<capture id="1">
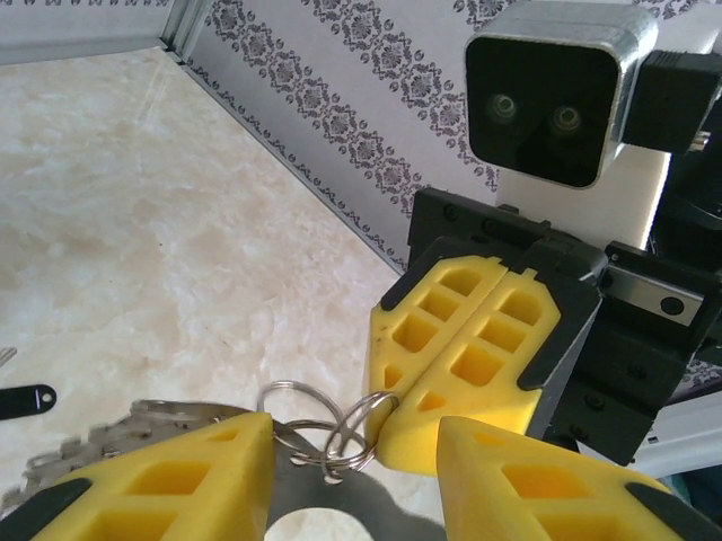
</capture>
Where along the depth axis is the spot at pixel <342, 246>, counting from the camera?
Approximately 65.8 cm.
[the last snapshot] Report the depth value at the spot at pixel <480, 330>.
Approximately 11.9 cm.
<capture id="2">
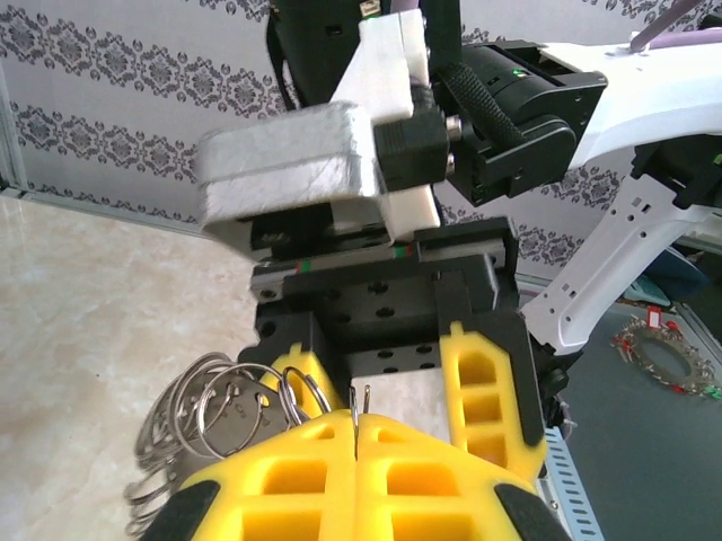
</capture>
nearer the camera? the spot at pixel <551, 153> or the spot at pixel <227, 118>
The spot at pixel <551, 153>.
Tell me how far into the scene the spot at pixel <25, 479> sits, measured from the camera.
Approximately 38.4 cm.
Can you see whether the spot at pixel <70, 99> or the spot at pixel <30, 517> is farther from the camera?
The spot at pixel <70, 99>.
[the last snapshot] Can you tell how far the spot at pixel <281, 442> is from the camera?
Approximately 7.7 cm.
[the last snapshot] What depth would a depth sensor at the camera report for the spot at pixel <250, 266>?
Approximately 67.2 cm.
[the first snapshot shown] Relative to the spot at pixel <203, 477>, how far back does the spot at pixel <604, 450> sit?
Approximately 7.9 cm.
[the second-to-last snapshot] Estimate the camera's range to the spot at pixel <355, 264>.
Approximately 65.3 cm.
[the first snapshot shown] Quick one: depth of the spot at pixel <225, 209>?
Approximately 55.7 cm.
